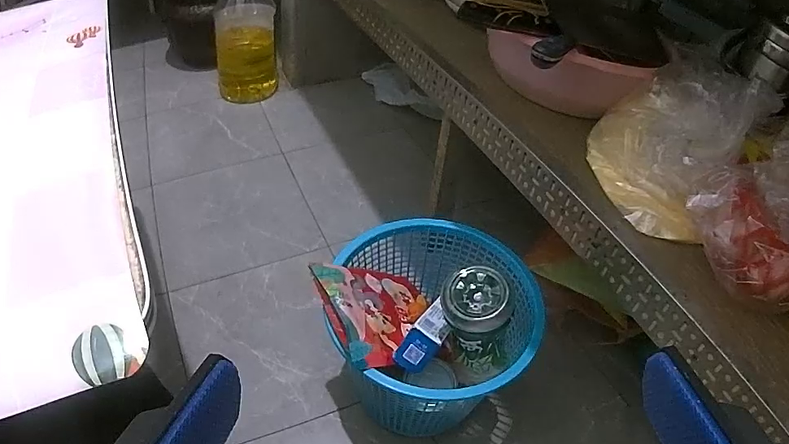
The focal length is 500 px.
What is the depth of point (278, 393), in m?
0.665
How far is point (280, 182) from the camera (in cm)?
98.4
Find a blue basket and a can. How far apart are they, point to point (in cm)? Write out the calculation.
Blue basket: at (418, 250), depth ≈ 66.4 cm
Can: at (477, 293), depth ≈ 47.2 cm
Difference in the image plane ≈ 7.0 cm
Depth difference = 66.4 - 47.2 = 19.2 cm
Total distance = √(difference in the image plane² + depth difference²) = √(7.0² + 19.2²) = 20.4 cm
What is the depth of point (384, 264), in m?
0.653
